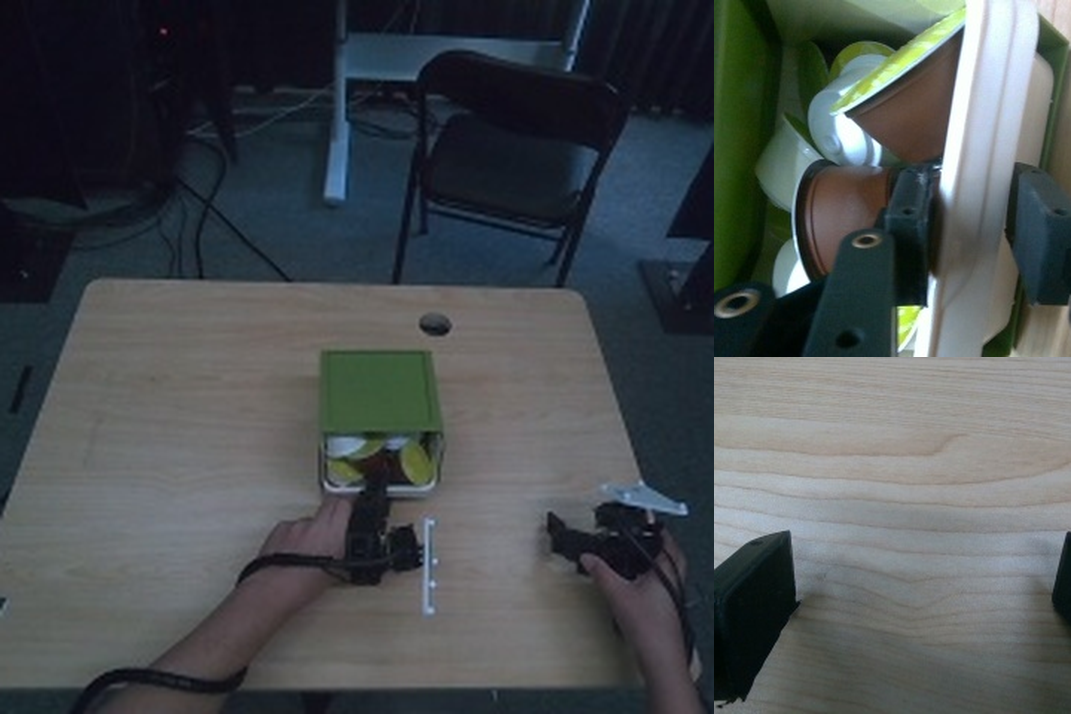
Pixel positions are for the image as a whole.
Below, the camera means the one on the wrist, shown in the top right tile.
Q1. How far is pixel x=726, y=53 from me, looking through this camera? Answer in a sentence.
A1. Seen from the camera, pixel x=726, y=53 lies at a depth of 4.3 in.

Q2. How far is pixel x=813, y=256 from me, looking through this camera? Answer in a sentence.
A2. Seen from the camera, pixel x=813, y=256 lies at a depth of 3.9 in.

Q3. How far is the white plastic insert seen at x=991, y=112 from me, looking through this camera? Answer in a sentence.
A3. Seen from the camera, the white plastic insert seen at x=991, y=112 lies at a depth of 2.8 in.

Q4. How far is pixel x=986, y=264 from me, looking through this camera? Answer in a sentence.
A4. Seen from the camera, pixel x=986, y=264 lies at a depth of 3.2 in.

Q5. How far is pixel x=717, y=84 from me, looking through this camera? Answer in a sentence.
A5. Seen from the camera, pixel x=717, y=84 lies at a depth of 4.2 in.

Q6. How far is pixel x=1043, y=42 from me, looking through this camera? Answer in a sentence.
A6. Seen from the camera, pixel x=1043, y=42 lies at a depth of 4.9 in.

